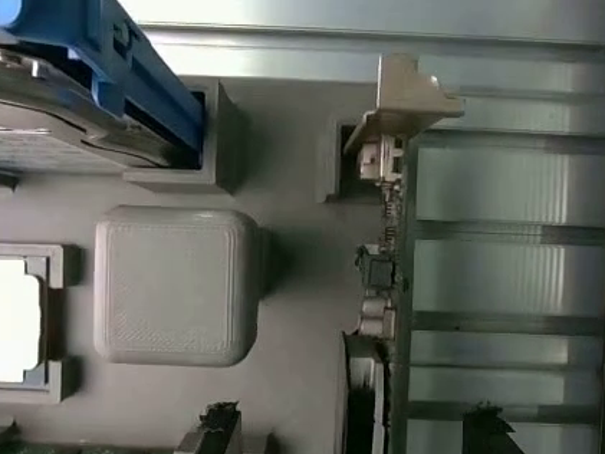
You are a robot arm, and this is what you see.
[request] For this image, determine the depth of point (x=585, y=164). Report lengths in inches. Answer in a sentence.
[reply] In camera coordinates, point (x=585, y=164) has a depth of 9.5 inches.
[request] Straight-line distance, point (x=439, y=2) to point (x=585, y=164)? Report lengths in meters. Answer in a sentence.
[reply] The straight-line distance between point (x=439, y=2) and point (x=585, y=164) is 0.095 meters.
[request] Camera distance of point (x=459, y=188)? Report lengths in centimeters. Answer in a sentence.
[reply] From the viewpoint of this photo, point (x=459, y=188) is 24.5 centimeters away.
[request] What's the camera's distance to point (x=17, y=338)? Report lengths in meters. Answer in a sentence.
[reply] Point (x=17, y=338) sits 0.228 meters from the camera.
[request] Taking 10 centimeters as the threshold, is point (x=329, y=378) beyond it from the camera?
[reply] yes
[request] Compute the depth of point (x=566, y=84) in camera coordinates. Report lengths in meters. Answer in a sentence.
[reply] The camera is separated from point (x=566, y=84) by 0.243 meters.
